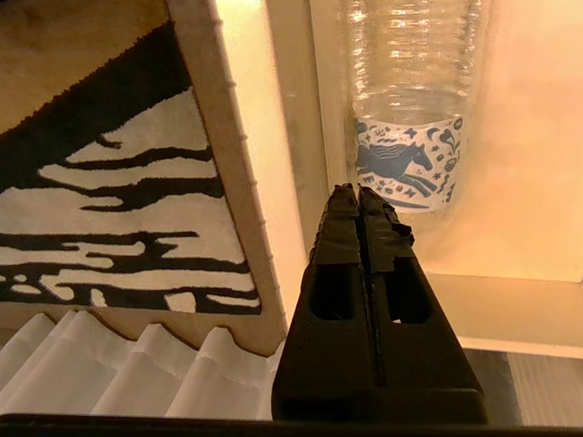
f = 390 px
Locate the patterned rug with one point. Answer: x=87, y=201
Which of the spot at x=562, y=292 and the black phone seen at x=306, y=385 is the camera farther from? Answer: I can't tell, because I don't see any black phone.
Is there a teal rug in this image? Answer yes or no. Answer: no
